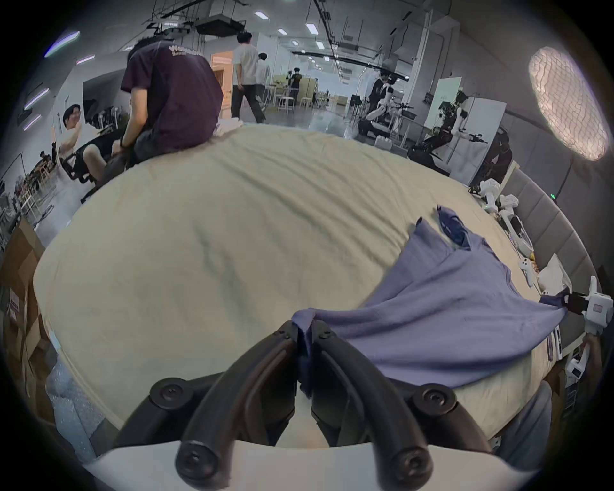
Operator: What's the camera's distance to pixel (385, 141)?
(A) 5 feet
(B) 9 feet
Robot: (B)
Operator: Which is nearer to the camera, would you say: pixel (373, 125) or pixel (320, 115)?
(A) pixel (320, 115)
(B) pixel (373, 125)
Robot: (B)
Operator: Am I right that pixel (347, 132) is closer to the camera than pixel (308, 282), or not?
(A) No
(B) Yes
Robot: (A)
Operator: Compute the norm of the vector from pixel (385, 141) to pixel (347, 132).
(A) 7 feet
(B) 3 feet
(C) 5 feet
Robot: (B)
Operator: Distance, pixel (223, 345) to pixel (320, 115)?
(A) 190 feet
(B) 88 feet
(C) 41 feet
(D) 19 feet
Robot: (D)
